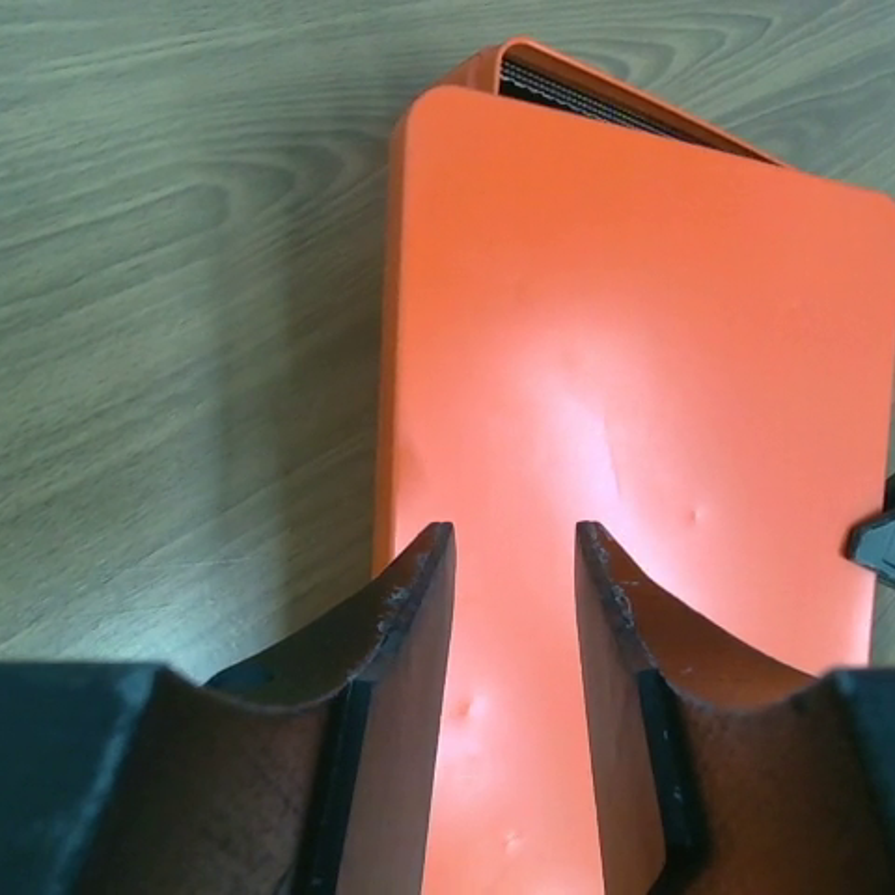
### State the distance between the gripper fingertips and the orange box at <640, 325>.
Approximately 11.3 centimetres.

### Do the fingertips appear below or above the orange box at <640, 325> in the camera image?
Below.

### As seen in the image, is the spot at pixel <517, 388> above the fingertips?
Yes.

